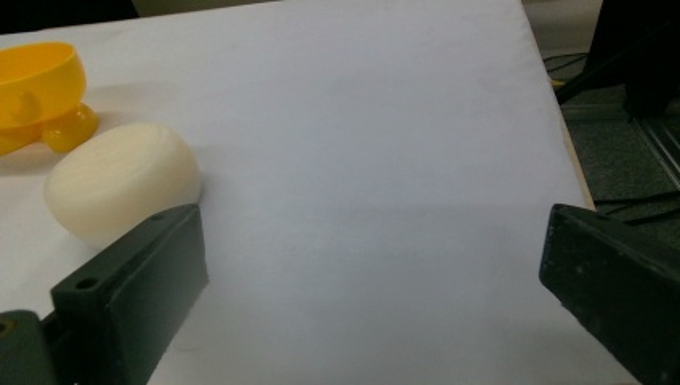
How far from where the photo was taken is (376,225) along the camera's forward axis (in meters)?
0.15

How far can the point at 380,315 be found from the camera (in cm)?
12.6

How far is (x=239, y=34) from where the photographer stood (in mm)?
356

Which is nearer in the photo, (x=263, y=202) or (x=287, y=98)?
(x=263, y=202)

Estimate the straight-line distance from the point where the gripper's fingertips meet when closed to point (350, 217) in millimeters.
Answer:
49

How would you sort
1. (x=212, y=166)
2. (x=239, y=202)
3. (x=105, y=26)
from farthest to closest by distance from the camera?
(x=105, y=26) → (x=212, y=166) → (x=239, y=202)

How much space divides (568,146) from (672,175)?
1.19m

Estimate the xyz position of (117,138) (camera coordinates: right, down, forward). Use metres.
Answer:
(-0.111, -0.027, 0.173)

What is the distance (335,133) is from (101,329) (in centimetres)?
16.5

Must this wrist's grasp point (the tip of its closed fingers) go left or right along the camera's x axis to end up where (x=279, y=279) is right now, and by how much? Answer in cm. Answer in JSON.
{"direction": "left", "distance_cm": 3.3}

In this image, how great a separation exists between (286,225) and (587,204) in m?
0.13

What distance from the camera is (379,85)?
9.33 inches

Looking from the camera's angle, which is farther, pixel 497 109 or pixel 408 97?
pixel 408 97

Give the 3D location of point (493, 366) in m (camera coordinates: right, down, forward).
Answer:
(0.048, 0.055, 0.108)

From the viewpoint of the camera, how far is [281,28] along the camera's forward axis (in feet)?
1.14

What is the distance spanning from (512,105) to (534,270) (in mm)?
107

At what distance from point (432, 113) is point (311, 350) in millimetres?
146

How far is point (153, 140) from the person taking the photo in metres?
0.17

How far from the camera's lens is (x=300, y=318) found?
0.13 m

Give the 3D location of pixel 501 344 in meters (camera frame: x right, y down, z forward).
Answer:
(0.053, 0.049, 0.113)

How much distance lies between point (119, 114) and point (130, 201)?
16.8cm

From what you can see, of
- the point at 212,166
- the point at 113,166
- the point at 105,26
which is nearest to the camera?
the point at 113,166

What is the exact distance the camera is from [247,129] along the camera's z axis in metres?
0.23

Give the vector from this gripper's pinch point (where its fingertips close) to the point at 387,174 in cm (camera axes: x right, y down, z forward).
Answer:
(1.5, -1.6, 6.3)

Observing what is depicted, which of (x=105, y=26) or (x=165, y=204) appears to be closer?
(x=165, y=204)

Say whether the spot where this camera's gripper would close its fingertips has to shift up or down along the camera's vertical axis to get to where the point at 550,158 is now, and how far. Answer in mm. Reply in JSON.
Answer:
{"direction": "up", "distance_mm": 23}

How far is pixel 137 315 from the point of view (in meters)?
0.06
